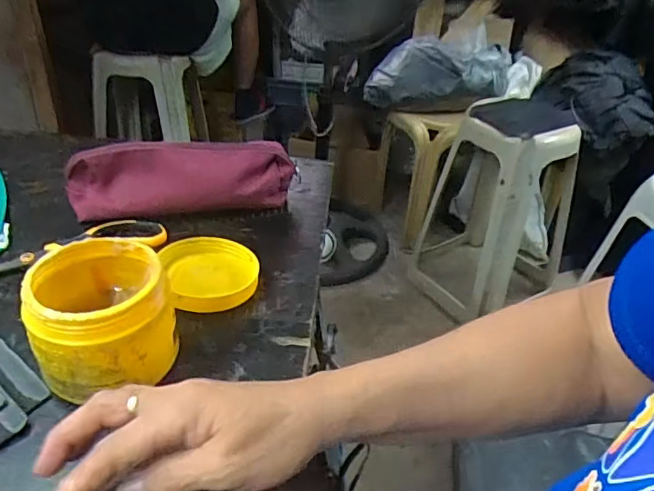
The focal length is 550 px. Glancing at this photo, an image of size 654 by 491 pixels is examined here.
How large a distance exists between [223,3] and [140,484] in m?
1.935

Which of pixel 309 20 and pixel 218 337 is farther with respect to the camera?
pixel 309 20

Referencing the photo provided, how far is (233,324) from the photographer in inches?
18.01

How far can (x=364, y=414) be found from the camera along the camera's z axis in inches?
11.88

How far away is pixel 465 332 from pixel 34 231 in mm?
441

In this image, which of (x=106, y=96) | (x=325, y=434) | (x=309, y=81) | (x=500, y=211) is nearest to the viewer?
(x=325, y=434)

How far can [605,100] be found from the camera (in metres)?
1.444

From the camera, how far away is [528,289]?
5.202 feet

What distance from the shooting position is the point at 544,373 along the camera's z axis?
33.2 centimetres

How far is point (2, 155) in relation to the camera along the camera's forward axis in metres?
0.672

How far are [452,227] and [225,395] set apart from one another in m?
1.697

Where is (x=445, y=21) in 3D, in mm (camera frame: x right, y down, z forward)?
(359, -679, 1654)

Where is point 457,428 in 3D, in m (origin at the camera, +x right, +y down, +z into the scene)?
(0.079, 0.111, 0.331)

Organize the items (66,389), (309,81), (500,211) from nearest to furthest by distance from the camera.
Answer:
(66,389) → (500,211) → (309,81)

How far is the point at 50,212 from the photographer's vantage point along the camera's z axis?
1.910 ft

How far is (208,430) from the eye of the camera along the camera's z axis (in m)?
0.275

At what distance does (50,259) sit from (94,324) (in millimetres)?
74

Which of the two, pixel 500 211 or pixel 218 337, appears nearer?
pixel 218 337

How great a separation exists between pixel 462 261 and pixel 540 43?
2.283 feet

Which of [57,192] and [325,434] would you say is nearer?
[325,434]

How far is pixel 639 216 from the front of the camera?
1026 mm

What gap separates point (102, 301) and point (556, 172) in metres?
1.378

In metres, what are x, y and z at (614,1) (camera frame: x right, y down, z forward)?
(0.798, -0.679, 1.515)
